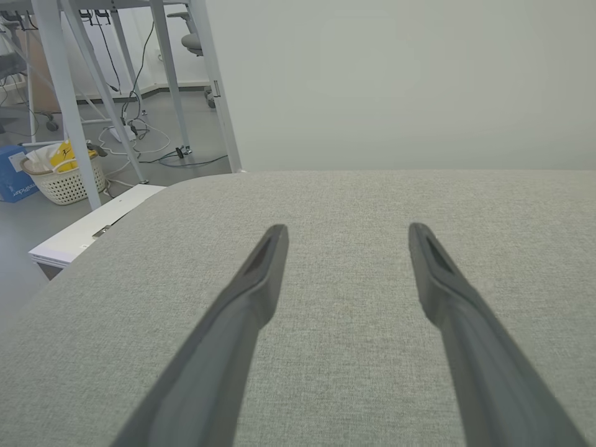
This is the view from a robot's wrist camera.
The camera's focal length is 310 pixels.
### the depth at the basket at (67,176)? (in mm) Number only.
1304

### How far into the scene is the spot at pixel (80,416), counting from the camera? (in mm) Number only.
209

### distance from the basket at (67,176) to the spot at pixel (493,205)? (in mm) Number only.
1523

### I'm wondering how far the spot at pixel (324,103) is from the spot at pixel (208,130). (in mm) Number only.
1508

